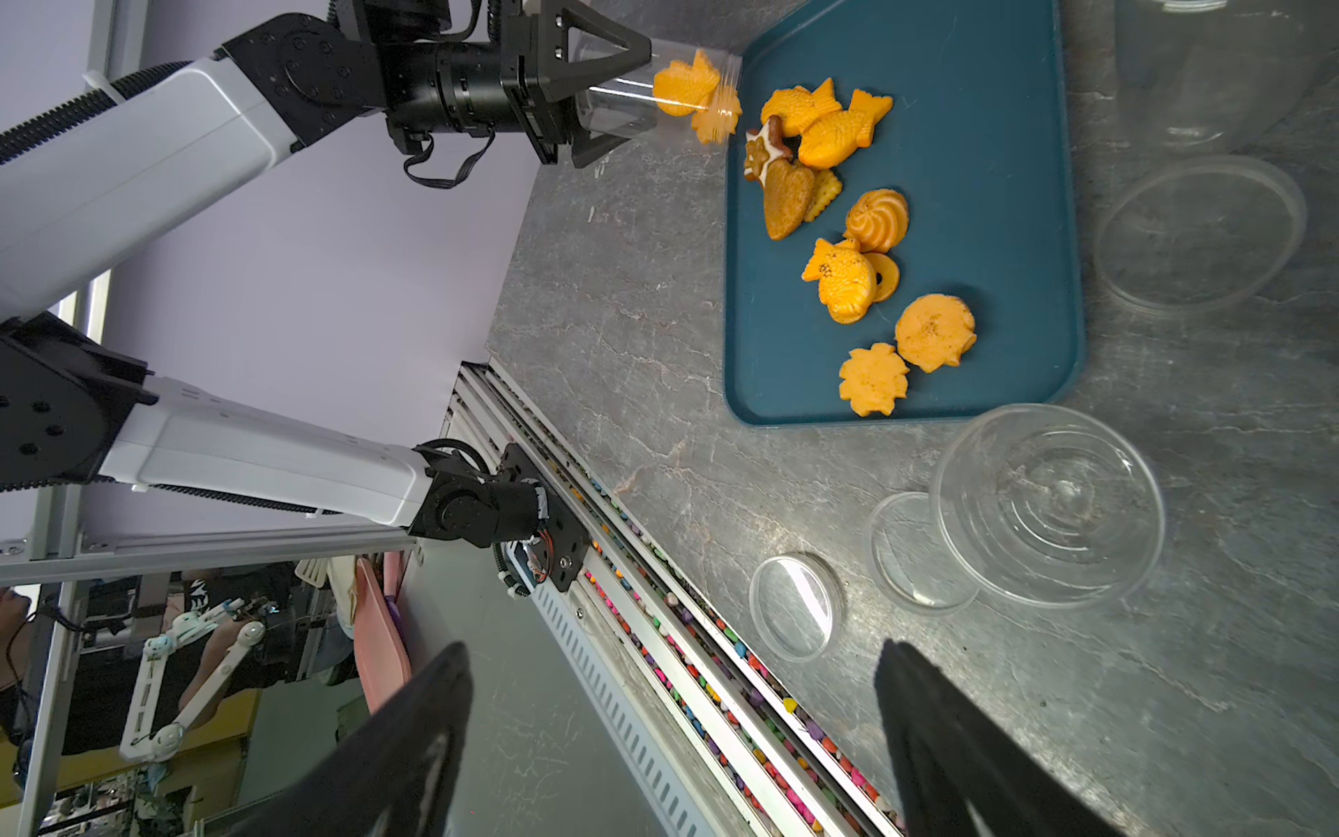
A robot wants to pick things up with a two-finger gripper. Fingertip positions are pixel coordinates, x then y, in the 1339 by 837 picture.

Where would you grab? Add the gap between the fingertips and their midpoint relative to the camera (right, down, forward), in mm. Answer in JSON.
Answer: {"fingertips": [[819, 312], [924, 206]], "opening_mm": 86, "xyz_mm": [130, -90, 314]}

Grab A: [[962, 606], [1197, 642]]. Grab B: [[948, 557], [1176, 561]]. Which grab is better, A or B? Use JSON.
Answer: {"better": "B", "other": "slips"}

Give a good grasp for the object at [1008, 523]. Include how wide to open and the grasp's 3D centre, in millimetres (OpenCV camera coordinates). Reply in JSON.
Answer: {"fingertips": [[937, 476], [1180, 497]], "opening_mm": 90, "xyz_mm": [177, 35, 224]}

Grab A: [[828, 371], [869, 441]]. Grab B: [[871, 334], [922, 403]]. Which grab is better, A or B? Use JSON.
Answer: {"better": "B", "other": "slips"}

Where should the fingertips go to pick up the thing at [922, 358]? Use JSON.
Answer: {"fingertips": [[882, 327], [939, 400]]}

